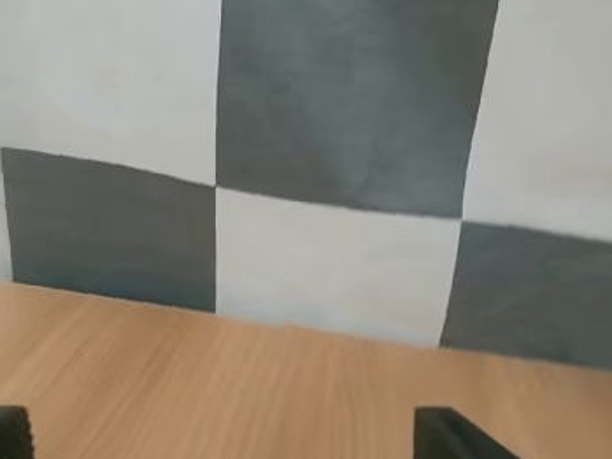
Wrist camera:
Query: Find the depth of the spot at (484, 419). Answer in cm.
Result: 37.9 centimeters.
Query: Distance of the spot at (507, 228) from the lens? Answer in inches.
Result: 16.6 inches.
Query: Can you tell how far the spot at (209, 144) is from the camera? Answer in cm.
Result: 42.7 centimeters.
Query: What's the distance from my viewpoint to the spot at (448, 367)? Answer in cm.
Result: 42.6 centimeters.
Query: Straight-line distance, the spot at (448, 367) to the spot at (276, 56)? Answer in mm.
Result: 216 millimeters.
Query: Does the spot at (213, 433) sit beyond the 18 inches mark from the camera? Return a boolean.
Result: False
